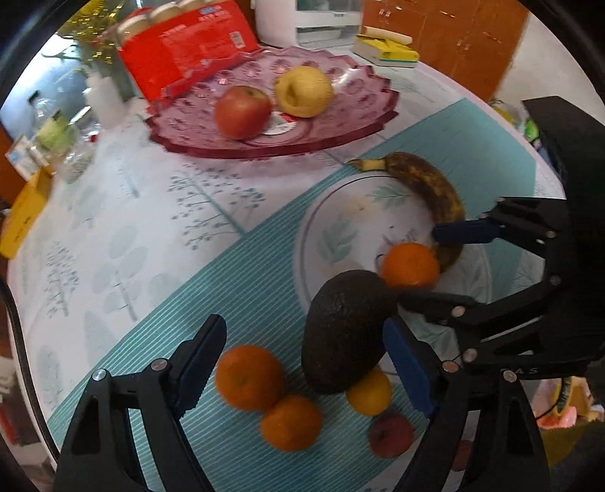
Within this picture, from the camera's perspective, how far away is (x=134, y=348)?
15.5 cm

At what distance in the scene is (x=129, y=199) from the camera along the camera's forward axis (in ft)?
0.704

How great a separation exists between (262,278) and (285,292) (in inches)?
0.84

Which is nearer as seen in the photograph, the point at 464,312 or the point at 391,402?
the point at 464,312

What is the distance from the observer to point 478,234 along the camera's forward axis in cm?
13.9

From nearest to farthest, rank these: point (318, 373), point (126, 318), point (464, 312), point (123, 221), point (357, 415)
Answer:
1. point (464, 312)
2. point (318, 373)
3. point (357, 415)
4. point (126, 318)
5. point (123, 221)

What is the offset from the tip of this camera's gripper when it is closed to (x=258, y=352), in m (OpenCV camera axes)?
(-0.027, 0.026, 0.007)

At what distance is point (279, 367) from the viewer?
0.449 feet

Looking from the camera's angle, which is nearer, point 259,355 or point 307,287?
point 259,355

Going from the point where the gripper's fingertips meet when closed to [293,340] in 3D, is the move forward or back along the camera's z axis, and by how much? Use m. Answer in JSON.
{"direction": "forward", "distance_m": 0.036}

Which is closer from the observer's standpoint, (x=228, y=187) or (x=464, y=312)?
(x=464, y=312)

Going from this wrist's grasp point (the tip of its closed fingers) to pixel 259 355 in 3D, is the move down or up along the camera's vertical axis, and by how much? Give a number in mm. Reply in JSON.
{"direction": "down", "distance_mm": 28}

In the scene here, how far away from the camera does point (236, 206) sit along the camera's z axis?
8.25 inches

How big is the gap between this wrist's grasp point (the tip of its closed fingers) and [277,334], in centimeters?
4.7

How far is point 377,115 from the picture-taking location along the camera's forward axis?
177 millimetres

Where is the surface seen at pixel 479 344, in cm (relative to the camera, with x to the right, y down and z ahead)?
(8.4, 4.1, 8.0)

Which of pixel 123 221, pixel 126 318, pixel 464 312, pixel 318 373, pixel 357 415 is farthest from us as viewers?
pixel 123 221

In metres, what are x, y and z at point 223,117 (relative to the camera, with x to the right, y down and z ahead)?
(-0.081, -0.146, 0.203)

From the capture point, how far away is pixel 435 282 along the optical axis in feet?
0.508

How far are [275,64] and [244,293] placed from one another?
32.8 cm

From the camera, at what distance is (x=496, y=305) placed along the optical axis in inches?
3.41

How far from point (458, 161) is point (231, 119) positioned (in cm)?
29.5

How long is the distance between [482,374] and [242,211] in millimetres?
216

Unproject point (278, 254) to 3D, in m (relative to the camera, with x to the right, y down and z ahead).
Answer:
(-0.018, -0.001, 0.192)

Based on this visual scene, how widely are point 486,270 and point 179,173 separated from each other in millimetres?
355

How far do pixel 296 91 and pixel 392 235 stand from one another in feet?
0.623

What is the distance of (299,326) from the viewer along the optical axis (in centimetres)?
17.0
